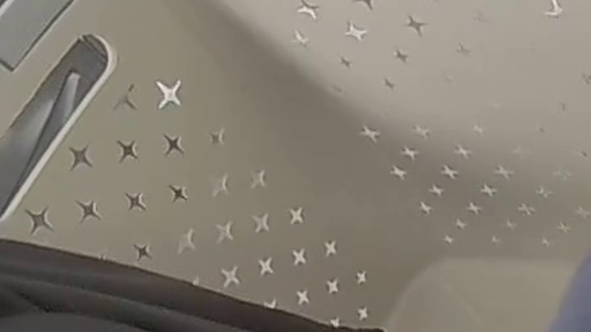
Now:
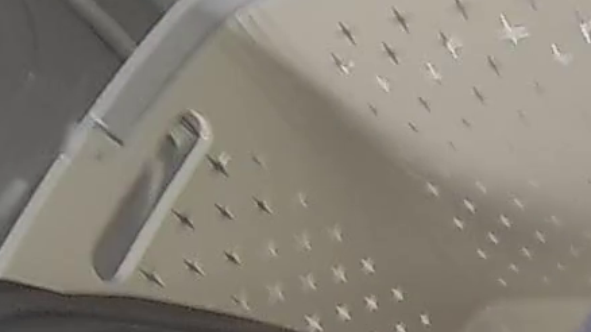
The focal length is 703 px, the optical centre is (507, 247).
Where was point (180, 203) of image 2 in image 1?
[76, 138]
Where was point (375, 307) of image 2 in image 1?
[304, 261]
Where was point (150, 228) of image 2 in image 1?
[41, 165]
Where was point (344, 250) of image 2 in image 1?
[269, 197]
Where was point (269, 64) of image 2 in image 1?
out of view
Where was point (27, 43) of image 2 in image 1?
out of view
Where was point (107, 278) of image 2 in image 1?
out of view
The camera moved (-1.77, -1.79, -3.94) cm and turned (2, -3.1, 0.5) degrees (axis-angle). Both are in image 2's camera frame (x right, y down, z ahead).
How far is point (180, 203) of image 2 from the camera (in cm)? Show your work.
In image 1: (76, 138)
Lens distortion: too large to triangulate
Estimated depth ~ 37.7 cm
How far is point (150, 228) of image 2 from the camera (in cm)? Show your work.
In image 1: (41, 165)
Lens distortion: too large to triangulate
Estimated depth ~ 36.2 cm
